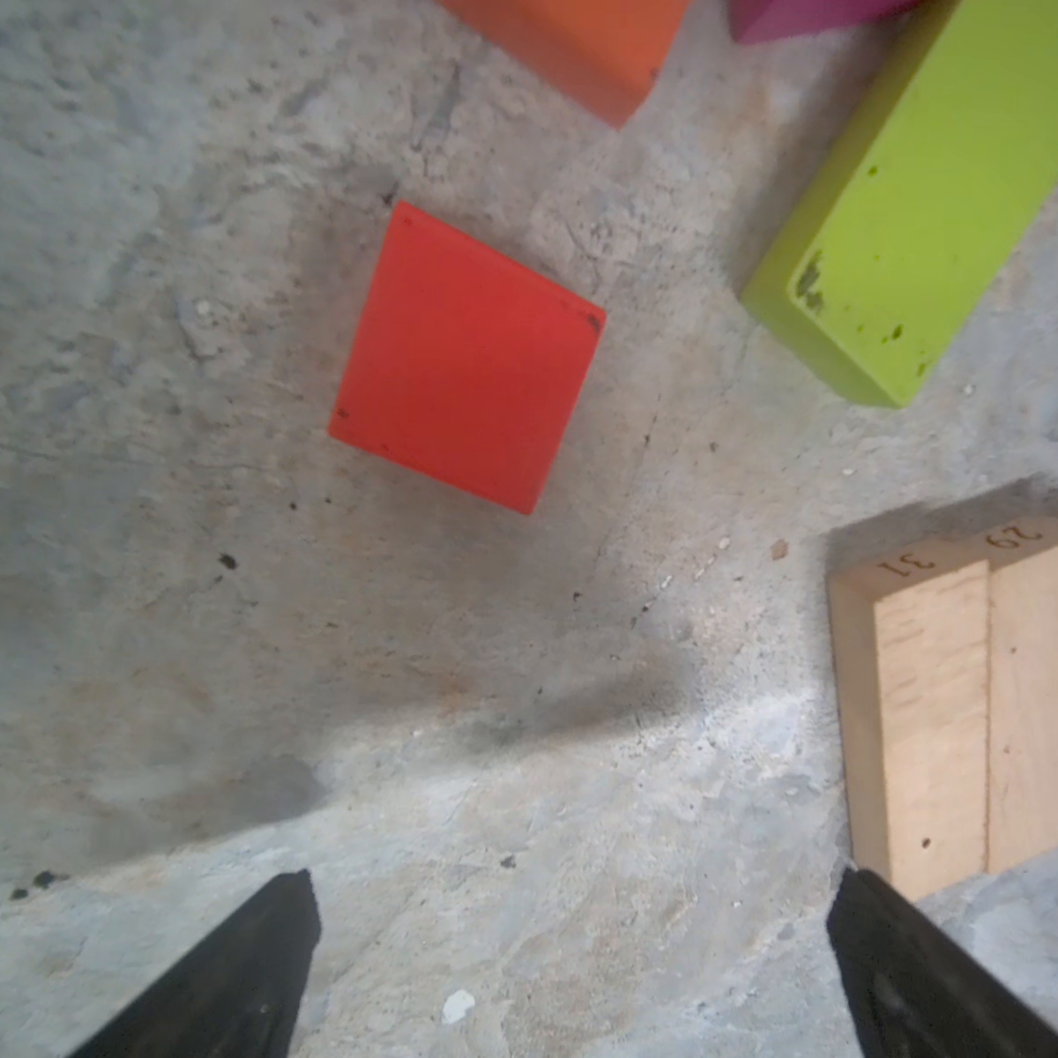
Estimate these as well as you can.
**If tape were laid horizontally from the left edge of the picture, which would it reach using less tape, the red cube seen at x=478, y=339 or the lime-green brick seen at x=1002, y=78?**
the red cube

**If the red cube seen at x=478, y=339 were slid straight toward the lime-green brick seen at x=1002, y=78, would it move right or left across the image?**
right

